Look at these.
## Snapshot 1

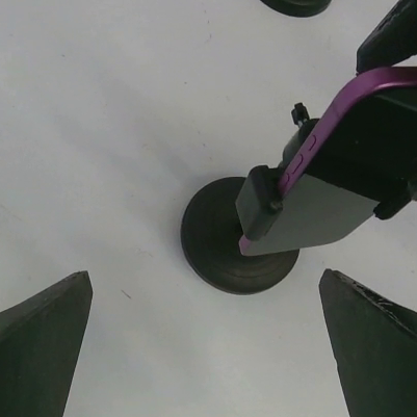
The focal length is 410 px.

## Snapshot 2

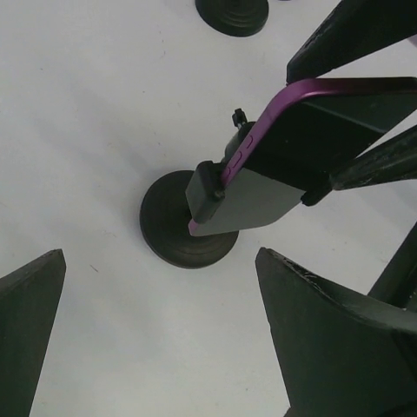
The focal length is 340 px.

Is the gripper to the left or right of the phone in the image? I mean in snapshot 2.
Left.
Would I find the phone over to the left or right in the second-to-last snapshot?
Right.
